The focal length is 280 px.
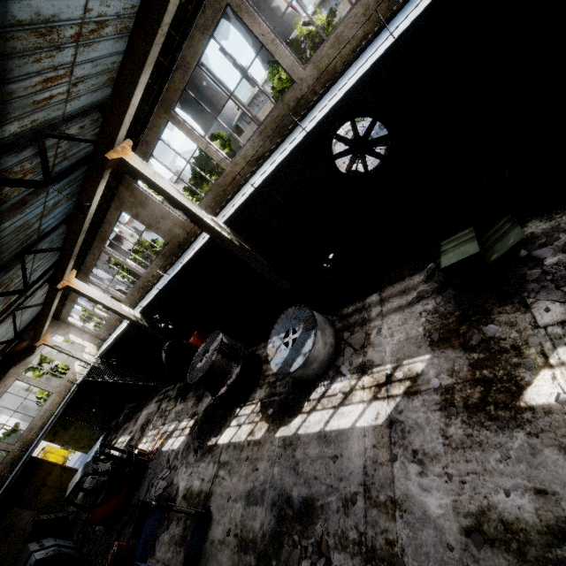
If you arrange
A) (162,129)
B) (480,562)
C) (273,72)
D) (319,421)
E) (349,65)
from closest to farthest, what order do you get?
1. (480,562)
2. (319,421)
3. (349,65)
4. (162,129)
5. (273,72)

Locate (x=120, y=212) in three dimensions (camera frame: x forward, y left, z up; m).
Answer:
(14.13, 8.10, 3.51)

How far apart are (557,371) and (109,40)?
12.7 m

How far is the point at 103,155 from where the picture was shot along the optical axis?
795 centimetres

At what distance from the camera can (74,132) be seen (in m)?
9.66

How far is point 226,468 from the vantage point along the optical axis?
8.63m

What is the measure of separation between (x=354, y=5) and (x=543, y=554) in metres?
11.2

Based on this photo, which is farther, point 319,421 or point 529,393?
point 319,421

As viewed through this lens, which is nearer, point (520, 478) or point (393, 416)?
point (520, 478)

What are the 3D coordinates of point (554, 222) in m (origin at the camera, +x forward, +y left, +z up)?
(5.39, -5.16, 1.15)

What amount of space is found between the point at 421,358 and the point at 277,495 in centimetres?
461

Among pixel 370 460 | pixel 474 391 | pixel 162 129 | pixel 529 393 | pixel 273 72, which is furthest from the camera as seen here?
pixel 273 72

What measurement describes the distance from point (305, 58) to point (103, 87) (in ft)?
52.7

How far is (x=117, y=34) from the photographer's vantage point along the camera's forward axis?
812cm

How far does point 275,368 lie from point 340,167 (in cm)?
755

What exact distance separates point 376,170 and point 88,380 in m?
27.0

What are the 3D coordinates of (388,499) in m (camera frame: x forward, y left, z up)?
(4.83, -1.80, -3.69)

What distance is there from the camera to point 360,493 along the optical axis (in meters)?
5.24

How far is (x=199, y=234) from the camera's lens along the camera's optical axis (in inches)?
556

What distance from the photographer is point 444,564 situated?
387 cm

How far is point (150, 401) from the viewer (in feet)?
61.1

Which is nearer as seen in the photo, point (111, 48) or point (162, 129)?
point (111, 48)

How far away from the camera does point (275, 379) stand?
9352 mm
